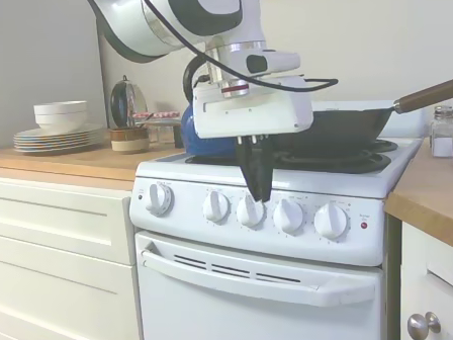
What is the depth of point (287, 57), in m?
0.511
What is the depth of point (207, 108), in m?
0.601
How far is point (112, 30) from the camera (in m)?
0.506
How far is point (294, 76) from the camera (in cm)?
51.5
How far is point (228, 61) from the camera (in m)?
0.523
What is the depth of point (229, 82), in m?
0.542
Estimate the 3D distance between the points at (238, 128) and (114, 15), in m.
0.215
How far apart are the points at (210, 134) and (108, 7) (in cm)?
22.2
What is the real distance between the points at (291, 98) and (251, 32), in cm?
10.9
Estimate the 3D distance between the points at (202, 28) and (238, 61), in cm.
7.5
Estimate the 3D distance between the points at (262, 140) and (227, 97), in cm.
8.1
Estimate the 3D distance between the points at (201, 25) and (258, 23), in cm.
11.3
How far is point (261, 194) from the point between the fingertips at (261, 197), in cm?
1.7
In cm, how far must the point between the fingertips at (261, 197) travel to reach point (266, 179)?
3.1
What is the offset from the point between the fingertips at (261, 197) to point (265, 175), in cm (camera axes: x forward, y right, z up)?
-1.3, 0.6, 3.4
